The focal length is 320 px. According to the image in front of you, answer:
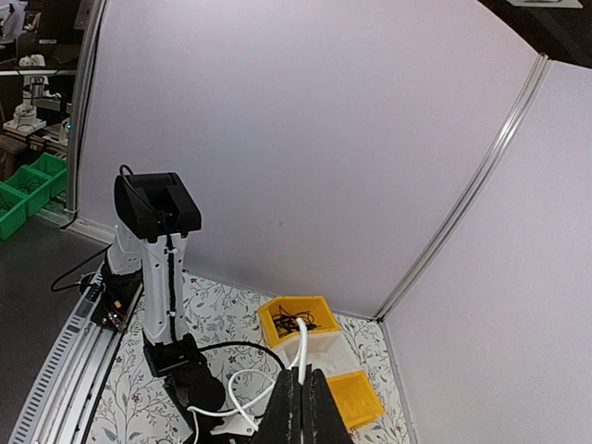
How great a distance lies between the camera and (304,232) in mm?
843

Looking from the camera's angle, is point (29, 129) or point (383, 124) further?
point (29, 129)

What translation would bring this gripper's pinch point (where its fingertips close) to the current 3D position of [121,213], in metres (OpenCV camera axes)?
(-0.243, -0.061, 0.296)

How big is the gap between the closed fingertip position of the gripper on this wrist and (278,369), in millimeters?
660

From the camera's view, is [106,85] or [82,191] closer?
[106,85]

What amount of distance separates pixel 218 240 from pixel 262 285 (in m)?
0.20

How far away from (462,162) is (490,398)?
578 millimetres

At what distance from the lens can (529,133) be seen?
61.9cm

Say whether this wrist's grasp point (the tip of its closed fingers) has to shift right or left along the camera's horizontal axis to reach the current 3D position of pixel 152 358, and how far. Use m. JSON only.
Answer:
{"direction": "left", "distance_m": 0.223}

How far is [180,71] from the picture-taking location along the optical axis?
0.61 meters

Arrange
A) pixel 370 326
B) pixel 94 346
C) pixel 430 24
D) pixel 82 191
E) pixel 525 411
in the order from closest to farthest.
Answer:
pixel 525 411, pixel 94 346, pixel 430 24, pixel 82 191, pixel 370 326

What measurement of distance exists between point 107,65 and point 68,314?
0.57m

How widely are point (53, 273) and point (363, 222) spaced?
81.4cm

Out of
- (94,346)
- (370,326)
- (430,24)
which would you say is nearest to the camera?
(94,346)

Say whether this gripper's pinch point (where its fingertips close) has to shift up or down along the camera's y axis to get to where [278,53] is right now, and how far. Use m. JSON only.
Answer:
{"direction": "up", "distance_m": 0.404}

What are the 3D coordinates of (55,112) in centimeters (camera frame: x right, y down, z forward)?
(-104.5, -46.5, 103.5)

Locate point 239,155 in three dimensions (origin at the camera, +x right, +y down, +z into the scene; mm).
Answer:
(-137, -151, 726)

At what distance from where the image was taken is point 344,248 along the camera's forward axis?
874mm

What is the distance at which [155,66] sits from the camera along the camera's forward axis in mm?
601

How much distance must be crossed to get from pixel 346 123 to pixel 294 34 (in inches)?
9.11

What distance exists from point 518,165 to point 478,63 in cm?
26.7

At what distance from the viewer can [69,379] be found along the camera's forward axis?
43.9 centimetres

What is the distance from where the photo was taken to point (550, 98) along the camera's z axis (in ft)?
1.84

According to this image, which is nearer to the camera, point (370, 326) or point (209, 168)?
point (209, 168)

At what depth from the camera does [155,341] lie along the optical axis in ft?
1.33

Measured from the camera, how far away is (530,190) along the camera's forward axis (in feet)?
1.93

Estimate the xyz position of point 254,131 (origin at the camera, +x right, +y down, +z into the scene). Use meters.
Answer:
(-0.096, -0.201, 0.697)
